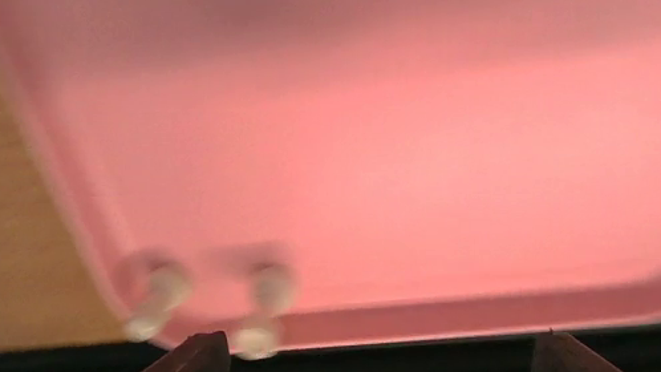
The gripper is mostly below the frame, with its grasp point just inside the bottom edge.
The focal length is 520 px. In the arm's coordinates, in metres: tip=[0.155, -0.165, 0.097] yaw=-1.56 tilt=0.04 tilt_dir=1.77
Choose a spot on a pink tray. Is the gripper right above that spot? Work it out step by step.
Pink tray: at (477, 89)
Going straight down, the gripper lands at: (392, 173)
Offset right in the picture: about 0.025 m
Offset up in the picture: about 0.029 m
Picture right, in the arm's axes = (cos(yaw), sin(yaw)) = (cos(-1.56), sin(-1.56)) = (0.011, -1.000)
Picture up, in the arm's axes = (-sin(yaw), cos(yaw)) = (1.000, 0.011)
Move = offset right * picture right + offset up * picture up = 0.025 * (0.011, -1.000) + 0.029 * (1.000, 0.011) = (0.029, -0.025) m
Target = tip + move = (0.155, -0.165) + (0.029, -0.025) = (0.184, -0.190) m
Distance to move = sqrt(0.029^2 + (-0.025)^2) = 0.038 m
Lined up (within 0.02 m)? 0.038 >= 0.02, so no
